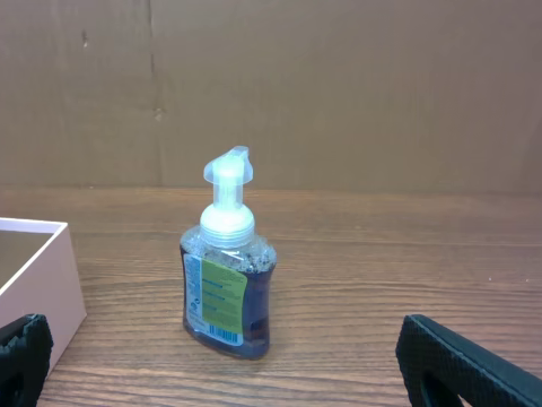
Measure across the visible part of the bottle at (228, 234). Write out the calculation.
Real span ~ 17.0 cm
Endpoints: (228, 152), (228, 354)
Apparent span = 354 - 152 = 202 px
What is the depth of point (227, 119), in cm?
58.5
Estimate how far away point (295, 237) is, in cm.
49.0
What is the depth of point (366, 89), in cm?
55.8
